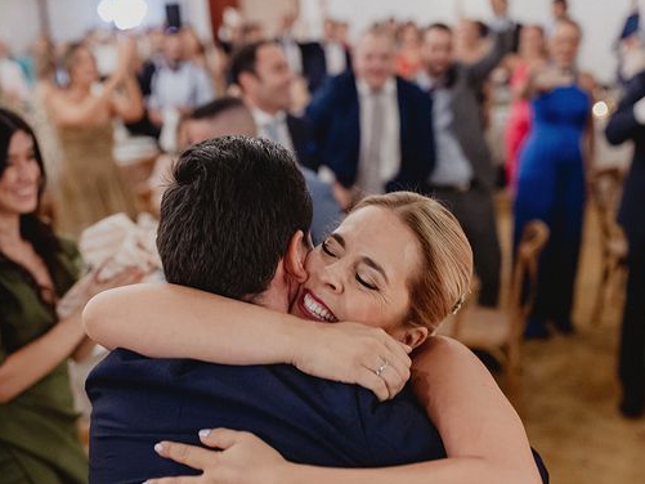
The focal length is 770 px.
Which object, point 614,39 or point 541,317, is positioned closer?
point 541,317

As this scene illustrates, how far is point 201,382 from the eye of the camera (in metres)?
0.86

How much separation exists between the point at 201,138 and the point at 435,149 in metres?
1.88

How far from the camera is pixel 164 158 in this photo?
4042 millimetres

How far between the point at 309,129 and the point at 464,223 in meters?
1.03

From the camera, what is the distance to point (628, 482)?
2.91 m

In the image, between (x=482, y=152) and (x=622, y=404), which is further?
(x=482, y=152)

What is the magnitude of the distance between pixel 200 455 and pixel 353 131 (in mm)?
2960

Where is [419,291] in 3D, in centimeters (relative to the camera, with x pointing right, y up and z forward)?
(12, -6, 99)

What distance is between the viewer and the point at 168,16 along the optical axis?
568cm

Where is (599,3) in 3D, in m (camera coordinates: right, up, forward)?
(3.14, 2.71, 8.87)

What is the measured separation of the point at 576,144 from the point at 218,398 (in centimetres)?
355

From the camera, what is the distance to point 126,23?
1120 cm

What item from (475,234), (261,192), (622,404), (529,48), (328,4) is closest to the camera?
(261,192)

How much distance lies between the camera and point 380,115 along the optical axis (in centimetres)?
373

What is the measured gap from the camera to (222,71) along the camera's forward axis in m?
8.40

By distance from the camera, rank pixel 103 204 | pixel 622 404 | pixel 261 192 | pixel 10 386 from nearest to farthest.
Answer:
1. pixel 261 192
2. pixel 10 386
3. pixel 622 404
4. pixel 103 204

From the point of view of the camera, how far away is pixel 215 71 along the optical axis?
9.22 metres

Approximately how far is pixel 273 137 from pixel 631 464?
192cm

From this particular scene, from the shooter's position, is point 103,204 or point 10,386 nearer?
point 10,386

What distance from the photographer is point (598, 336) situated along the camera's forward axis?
4.25m

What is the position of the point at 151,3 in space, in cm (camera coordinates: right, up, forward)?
(-357, 499, 1594)

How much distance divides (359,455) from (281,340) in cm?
15
